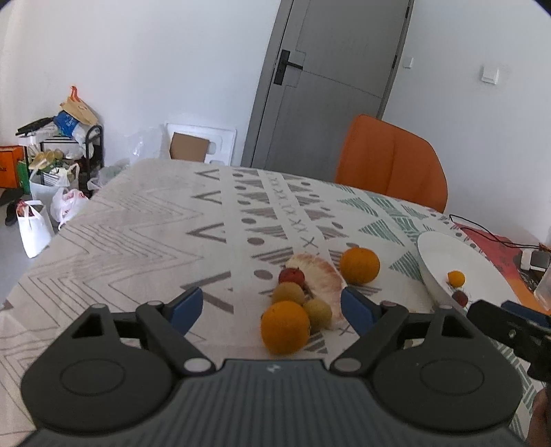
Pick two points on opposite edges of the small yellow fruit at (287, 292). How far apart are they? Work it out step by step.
Physical size ≈ 2.5 cm
Edges: (273, 292), (304, 294)
Size in pixels = √((304 - 273)² + (294 - 292)²) = 31 px
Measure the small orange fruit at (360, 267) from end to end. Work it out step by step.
Physical size ≈ 3.8 cm
Edges: (360, 247), (360, 284)
Size in pixels = 284 - 247 = 37 px
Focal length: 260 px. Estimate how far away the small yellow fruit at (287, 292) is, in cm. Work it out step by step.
Distance from the camera = focal length × physical size / size in pixels = 260 × 2.5 / 31 = 21.0 cm
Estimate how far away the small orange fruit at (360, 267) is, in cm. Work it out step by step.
Distance from the camera = focal length × physical size / size in pixels = 260 × 3.8 / 37 = 26.7 cm
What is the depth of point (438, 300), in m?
0.239
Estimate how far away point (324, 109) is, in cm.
152.3
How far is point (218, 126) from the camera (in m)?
1.500
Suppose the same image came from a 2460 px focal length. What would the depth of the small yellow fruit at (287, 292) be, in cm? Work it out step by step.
Distance from the camera = focal length × physical size / size in pixels = 2460 × 2.5 / 31 = 198.4 cm
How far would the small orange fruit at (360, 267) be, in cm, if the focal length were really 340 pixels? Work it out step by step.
Distance from the camera = focal length × physical size / size in pixels = 340 × 3.8 / 37 = 34.9 cm
